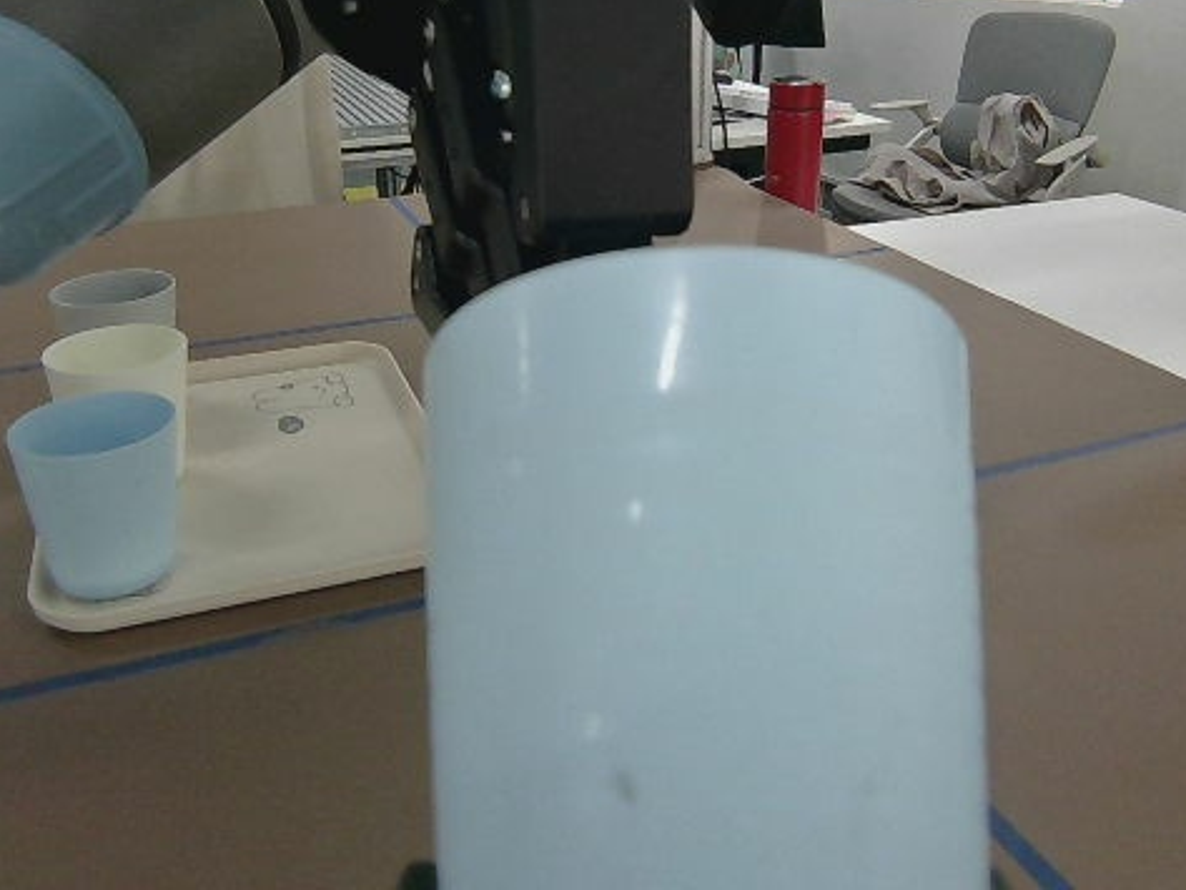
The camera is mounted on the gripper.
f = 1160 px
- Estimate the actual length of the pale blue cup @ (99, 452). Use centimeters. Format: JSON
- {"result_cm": 10}
